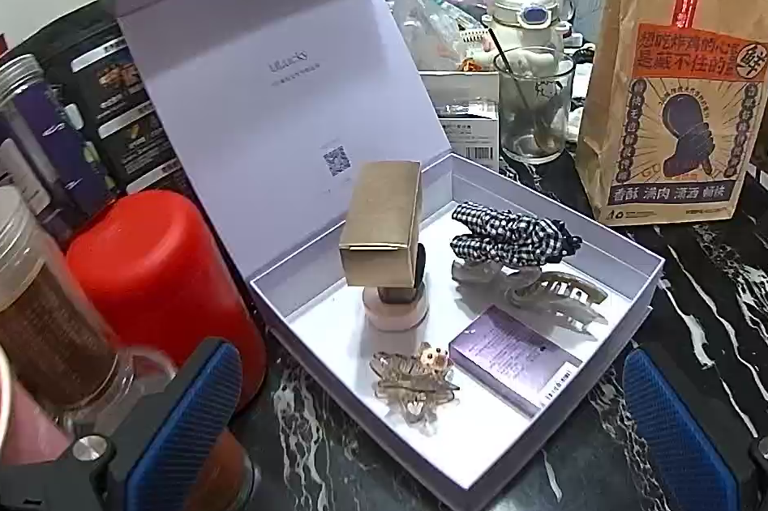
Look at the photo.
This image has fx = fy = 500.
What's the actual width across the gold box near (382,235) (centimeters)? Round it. For the gold box near (382,235), the width is 5 cm.
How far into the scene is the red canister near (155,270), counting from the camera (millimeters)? The red canister near (155,270) appears at a camera distance of 244 mm.
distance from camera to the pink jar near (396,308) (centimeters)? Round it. The pink jar near (396,308) lies at roughly 37 cm from the camera.
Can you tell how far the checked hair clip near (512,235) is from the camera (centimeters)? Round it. Looking through the camera, the checked hair clip near (512,235) is about 33 cm away.
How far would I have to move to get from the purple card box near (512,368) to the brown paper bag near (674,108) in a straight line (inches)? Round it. Between the purple card box near (512,368) and the brown paper bag near (674,108), the distance is 10 in.
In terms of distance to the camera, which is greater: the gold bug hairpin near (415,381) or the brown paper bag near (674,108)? Of the gold bug hairpin near (415,381) and the brown paper bag near (674,108), the one with the larger depth is the brown paper bag.
